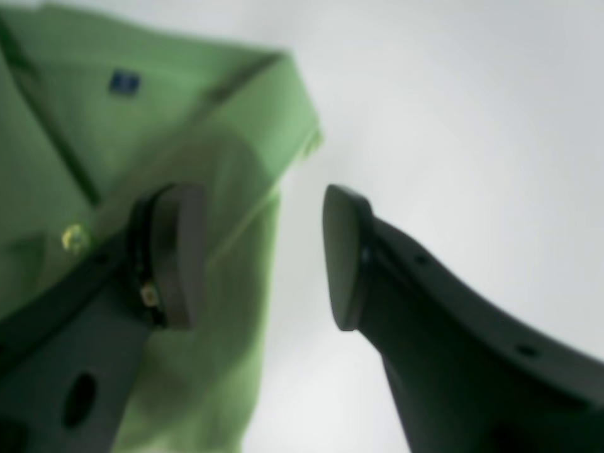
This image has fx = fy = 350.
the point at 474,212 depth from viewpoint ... 28.5 centimeters
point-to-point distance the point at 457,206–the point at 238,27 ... 21.0 centimeters
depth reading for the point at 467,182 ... 28.7 centimeters
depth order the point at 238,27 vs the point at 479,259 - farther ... The point at 479,259
